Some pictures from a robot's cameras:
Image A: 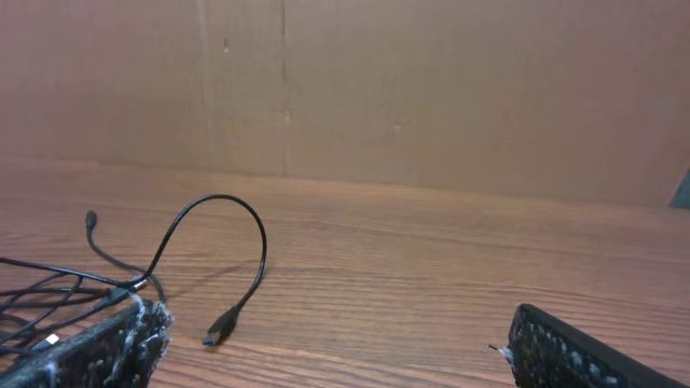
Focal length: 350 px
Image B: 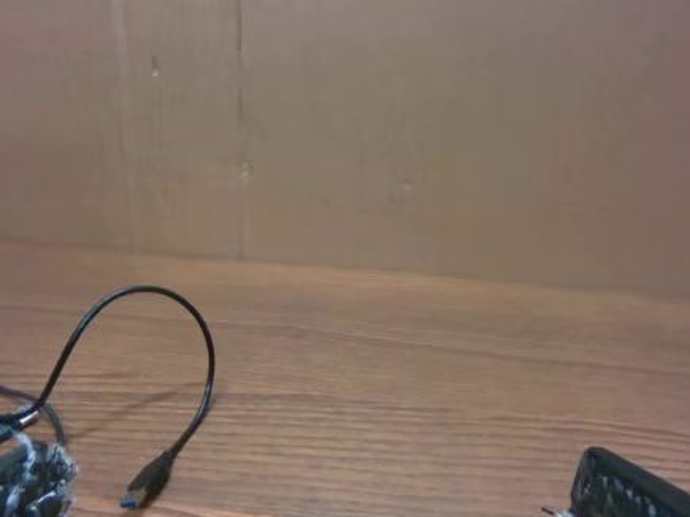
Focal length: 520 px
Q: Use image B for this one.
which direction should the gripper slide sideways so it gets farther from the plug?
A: Right
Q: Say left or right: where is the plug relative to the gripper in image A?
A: Left
